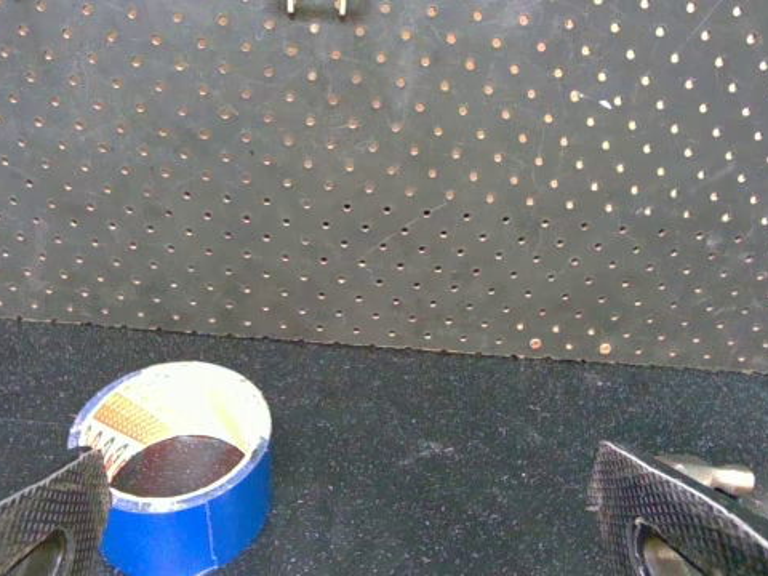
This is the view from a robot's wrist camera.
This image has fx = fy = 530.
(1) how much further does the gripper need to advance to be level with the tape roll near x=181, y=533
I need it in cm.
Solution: 6.6 cm ahead.
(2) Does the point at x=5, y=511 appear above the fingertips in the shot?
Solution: No.
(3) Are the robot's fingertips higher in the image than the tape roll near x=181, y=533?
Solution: Yes.
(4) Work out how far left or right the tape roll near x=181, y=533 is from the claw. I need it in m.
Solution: Should be 0.070 m left.
